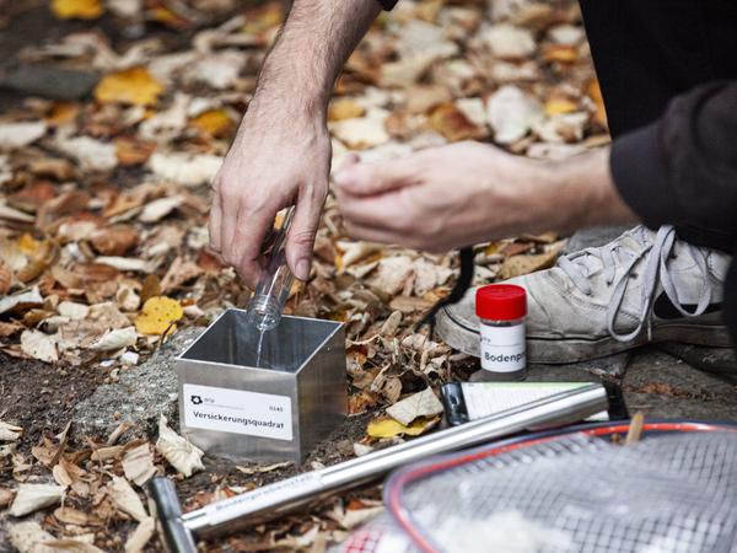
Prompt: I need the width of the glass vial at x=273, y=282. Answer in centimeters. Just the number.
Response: 2.6

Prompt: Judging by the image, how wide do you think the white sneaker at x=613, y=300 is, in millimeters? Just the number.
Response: 88

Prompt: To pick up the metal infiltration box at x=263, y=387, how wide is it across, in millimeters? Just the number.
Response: 119

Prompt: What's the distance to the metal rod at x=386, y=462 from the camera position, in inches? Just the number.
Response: 46.0

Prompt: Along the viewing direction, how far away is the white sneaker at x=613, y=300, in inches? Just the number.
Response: 54.0

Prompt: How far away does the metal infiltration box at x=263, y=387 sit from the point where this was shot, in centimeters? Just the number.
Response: 124.3

